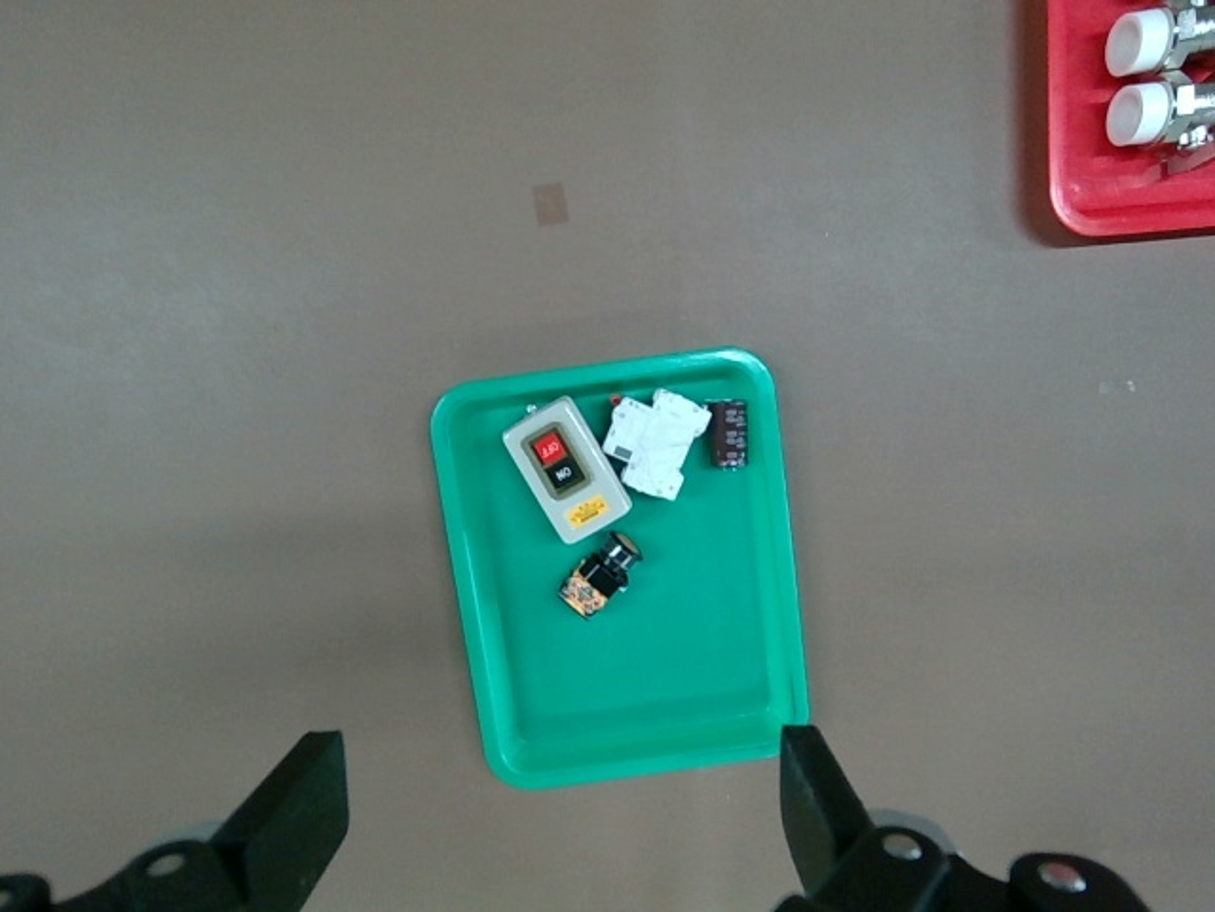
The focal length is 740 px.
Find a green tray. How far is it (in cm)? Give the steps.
Location: (686, 675)
Endpoints: (597, 366), (651, 773)
Apparent size = sqrt((651 - 597)**2 + (773 - 366)**2) = 411 px
Physical size ~ 33.2 cm
Distance from the camera = focal length * physical size / apparent size = 740 * 33.2 / 411 = 59.8 cm
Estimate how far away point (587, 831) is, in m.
0.635
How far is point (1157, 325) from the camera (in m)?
0.590
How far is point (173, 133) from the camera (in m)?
0.553
